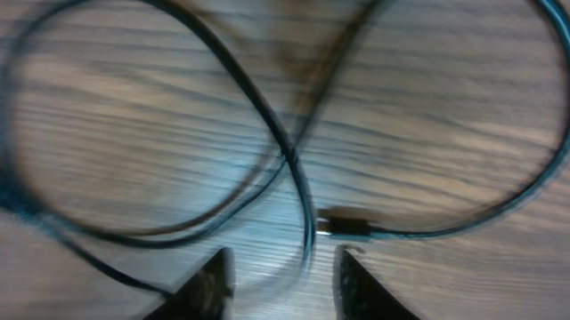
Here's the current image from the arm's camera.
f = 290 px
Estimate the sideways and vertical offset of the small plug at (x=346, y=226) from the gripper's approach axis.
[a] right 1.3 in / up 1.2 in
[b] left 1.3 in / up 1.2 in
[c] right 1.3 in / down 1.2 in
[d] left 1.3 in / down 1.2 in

[c]

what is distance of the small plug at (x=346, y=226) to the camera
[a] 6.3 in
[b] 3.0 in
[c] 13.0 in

[a]

